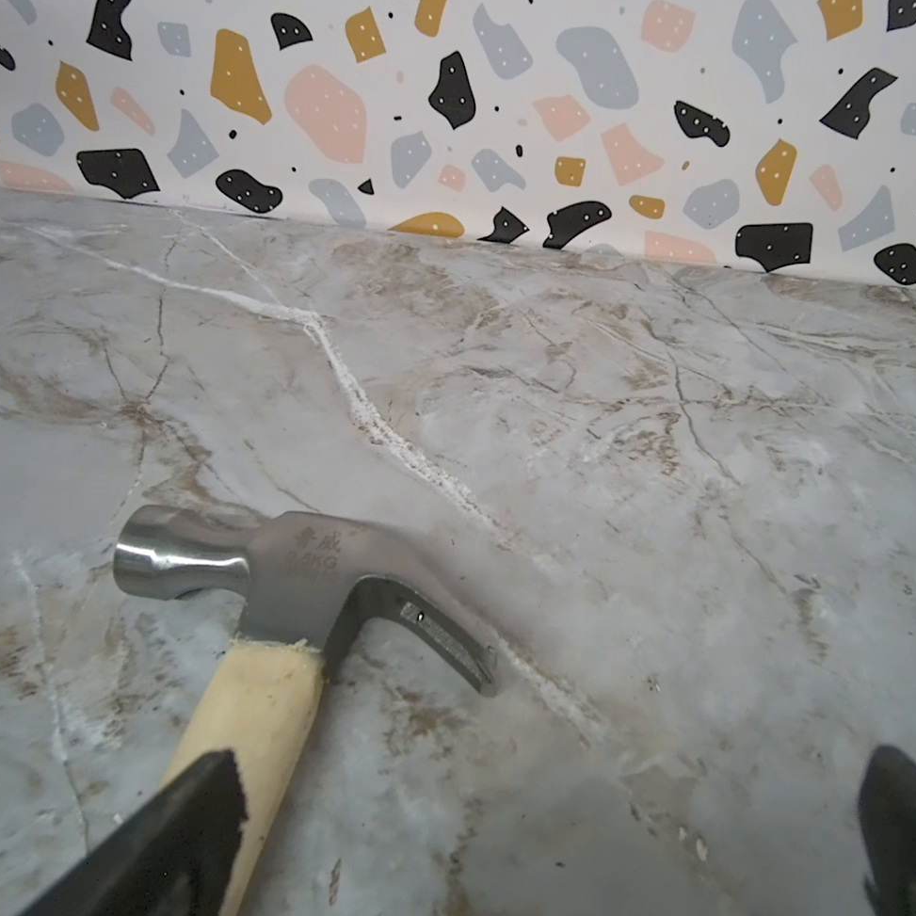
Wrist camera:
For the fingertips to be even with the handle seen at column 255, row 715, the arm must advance 6cm.
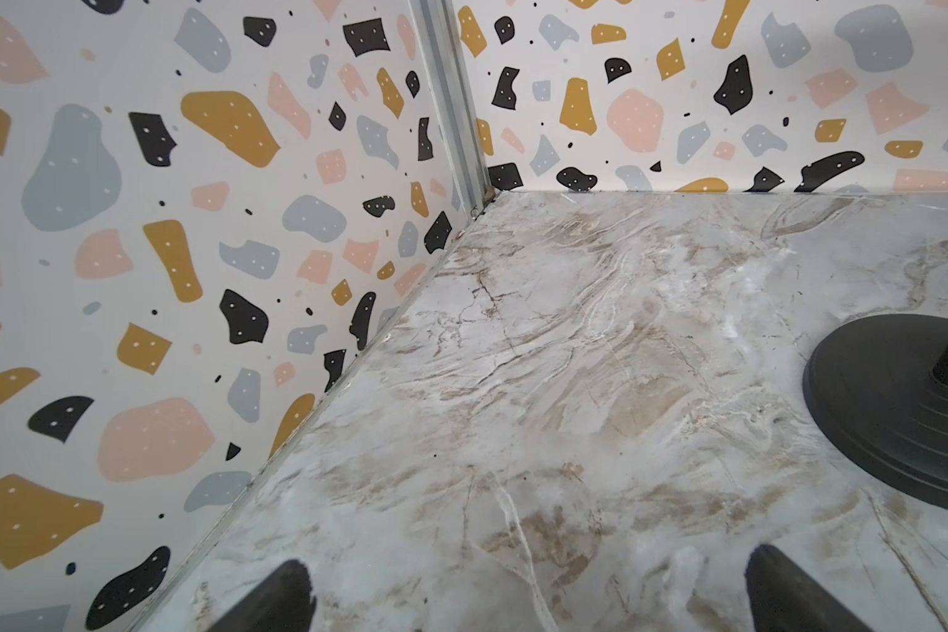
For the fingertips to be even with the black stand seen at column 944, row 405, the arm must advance 10cm.
